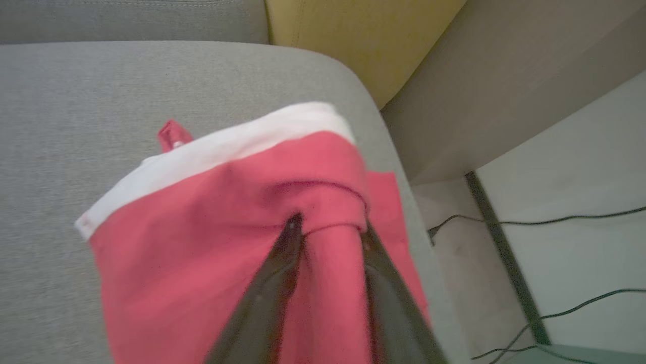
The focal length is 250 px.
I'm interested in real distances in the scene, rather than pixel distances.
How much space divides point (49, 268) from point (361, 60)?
493 millimetres

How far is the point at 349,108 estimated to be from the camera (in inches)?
11.83

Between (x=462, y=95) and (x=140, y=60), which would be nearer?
(x=140, y=60)

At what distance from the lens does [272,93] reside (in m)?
0.274

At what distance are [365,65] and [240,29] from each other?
0.225m

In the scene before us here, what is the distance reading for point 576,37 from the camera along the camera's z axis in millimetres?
313

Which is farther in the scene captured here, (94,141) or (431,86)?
(431,86)

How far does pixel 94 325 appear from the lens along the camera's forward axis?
155 mm

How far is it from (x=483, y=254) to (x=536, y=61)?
0.546 metres

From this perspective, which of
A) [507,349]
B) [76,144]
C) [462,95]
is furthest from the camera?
[507,349]

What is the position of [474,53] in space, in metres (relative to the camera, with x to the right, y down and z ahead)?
(0.277, -0.274, 0.449)

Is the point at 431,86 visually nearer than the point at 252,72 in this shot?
No

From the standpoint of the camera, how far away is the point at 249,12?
0.383 meters

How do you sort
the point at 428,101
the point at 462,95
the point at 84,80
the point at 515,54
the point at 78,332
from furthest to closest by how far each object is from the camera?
the point at 428,101, the point at 462,95, the point at 515,54, the point at 84,80, the point at 78,332

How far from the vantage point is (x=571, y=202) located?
56.8 centimetres

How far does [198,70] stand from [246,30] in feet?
0.614

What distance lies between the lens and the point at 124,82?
0.230 m

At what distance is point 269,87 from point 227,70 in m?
0.050

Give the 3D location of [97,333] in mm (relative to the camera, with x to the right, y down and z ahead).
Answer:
(-146, 85, 154)

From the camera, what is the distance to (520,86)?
396mm

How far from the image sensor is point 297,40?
411 mm

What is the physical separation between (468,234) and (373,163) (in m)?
0.629

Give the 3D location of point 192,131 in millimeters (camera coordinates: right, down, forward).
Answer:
(-120, -64, 224)
